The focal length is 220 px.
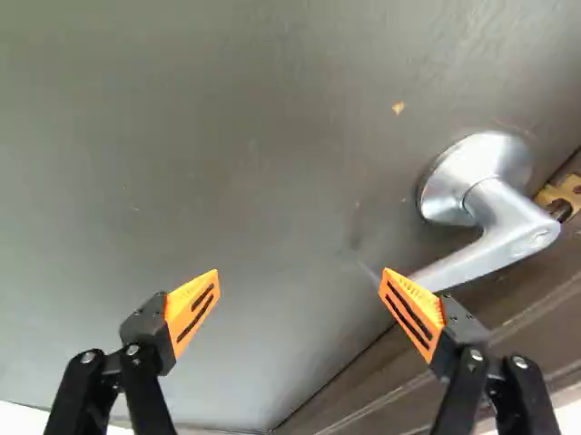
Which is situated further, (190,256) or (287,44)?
(190,256)

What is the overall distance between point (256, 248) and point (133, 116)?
12.0cm

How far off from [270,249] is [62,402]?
0.14 metres

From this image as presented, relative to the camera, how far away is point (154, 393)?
0.09m

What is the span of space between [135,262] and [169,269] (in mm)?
28

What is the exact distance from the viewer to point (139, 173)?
147 mm

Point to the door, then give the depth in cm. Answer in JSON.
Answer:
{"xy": [228, 163], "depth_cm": 14.4}

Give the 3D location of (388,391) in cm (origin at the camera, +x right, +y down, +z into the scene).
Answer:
(11.9, 21.8, 27.9)

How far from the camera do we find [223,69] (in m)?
0.11

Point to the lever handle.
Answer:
(501, 243)

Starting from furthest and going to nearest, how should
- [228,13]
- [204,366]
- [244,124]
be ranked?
[204,366]
[244,124]
[228,13]

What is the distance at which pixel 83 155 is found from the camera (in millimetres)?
140

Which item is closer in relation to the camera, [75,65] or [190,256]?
[75,65]

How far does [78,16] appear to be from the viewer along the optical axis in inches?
3.95

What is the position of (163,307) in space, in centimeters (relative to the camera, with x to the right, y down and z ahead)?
(-7.5, 4.6, 12.1)

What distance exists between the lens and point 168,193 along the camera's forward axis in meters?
0.15

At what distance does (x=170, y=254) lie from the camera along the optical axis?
0.611ft

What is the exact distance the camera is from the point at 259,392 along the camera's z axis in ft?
1.18

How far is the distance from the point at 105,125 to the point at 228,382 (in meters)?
0.37
